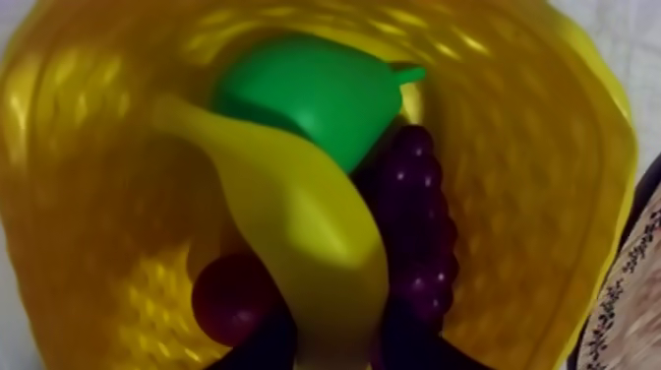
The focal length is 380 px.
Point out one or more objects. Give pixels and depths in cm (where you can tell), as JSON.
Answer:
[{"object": "small red fruit", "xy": [228, 296]}, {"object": "banana", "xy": [294, 216]}, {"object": "green pear", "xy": [310, 92], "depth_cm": 12.0}]

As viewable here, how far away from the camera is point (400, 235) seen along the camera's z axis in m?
0.158

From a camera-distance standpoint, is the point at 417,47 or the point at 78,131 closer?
the point at 78,131

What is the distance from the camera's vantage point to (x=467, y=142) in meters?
0.163

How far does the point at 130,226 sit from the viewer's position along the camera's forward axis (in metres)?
0.154

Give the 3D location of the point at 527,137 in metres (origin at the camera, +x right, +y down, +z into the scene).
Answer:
(0.073, -0.019, 0.127)

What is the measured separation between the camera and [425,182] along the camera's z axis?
0.162 metres

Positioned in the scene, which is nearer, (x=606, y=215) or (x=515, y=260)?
(x=606, y=215)

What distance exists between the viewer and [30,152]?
9.2 cm

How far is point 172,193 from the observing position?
17.0 cm

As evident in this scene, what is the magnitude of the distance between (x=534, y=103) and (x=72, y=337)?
7.59 inches

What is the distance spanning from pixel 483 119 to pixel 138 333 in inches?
7.42

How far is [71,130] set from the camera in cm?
10.8

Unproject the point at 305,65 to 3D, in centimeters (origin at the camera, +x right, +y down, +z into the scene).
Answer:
(-0.8, -4.1, 12.2)

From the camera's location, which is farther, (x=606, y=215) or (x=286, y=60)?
(x=286, y=60)

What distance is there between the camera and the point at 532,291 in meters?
0.132

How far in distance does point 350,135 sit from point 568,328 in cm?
10.4

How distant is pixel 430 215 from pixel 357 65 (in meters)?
0.071
